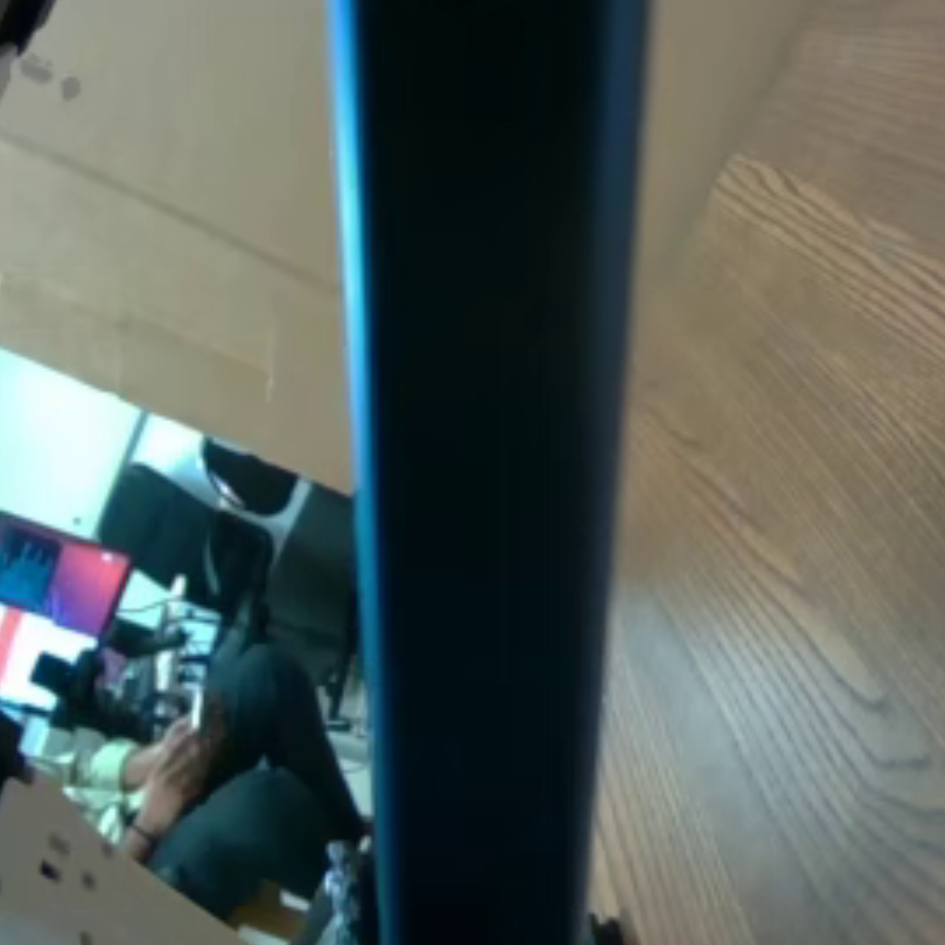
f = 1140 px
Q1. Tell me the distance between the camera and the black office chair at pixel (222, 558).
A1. 380.0 centimeters

